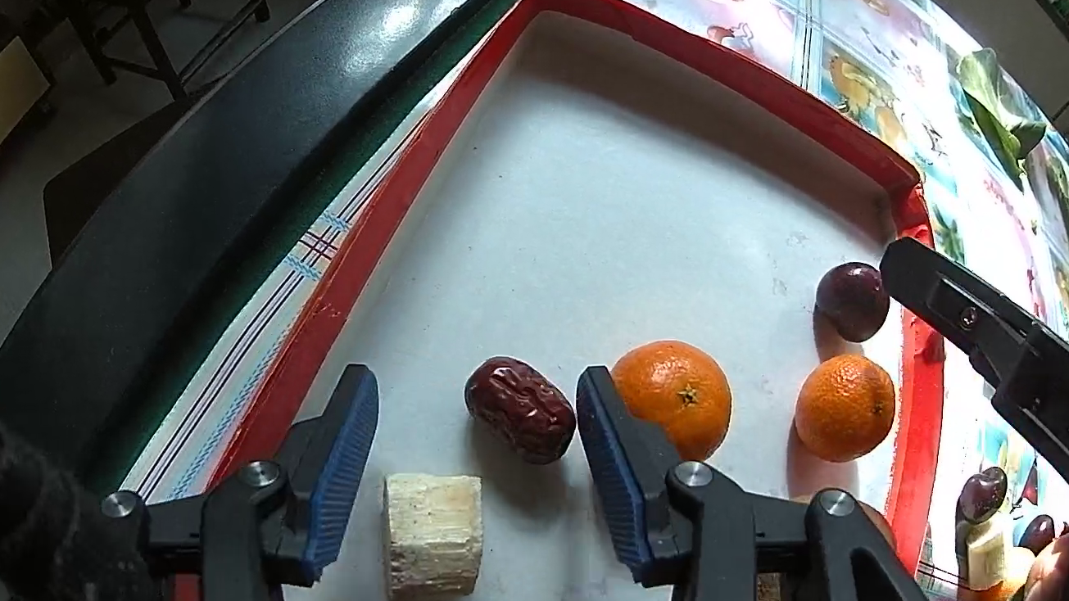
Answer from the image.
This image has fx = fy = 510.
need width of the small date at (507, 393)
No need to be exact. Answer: My estimate is 2 cm.
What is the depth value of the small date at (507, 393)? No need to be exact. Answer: Roughly 12 cm from the viewpoint.
